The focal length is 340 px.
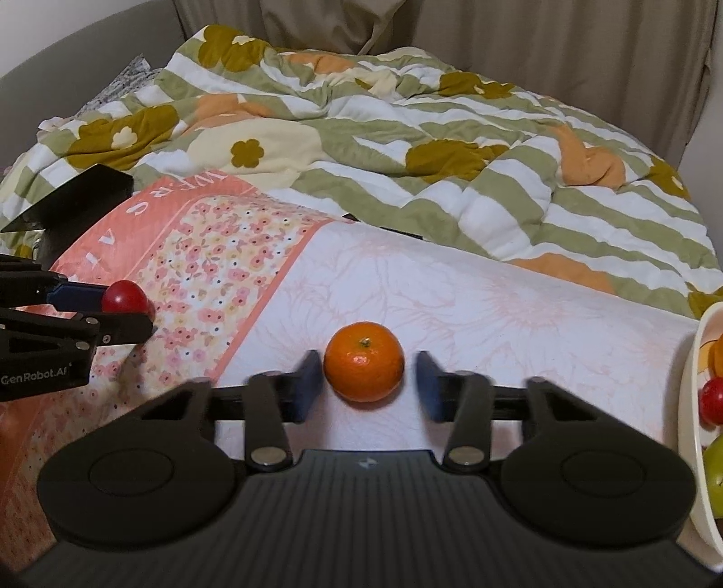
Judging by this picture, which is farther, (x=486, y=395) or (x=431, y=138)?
(x=431, y=138)

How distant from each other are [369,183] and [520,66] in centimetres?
90.5

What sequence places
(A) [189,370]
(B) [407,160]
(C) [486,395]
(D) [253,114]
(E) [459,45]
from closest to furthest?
(C) [486,395]
(A) [189,370]
(B) [407,160]
(D) [253,114]
(E) [459,45]

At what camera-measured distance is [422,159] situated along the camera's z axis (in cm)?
57.1

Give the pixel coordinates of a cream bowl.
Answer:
(692,407)

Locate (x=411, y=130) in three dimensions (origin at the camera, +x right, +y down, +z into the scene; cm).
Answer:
(9.1, -30.3, 63.1)

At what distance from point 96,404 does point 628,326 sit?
0.344 meters

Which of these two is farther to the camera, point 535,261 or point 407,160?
point 407,160

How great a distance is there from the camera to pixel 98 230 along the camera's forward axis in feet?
0.707

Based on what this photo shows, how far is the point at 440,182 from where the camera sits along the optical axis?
1.618 feet

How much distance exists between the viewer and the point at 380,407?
15.5cm

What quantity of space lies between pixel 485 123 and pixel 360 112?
28.4 cm

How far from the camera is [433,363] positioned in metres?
0.121

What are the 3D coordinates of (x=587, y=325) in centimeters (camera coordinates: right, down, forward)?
(14.0, 2.8, 17.9)

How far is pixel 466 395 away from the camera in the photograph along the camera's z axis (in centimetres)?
8.3

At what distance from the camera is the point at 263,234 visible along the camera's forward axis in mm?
223

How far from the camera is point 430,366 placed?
11.9 centimetres

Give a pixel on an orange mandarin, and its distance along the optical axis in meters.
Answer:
(364,362), 0.141 meters

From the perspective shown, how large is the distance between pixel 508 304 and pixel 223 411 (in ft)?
0.544
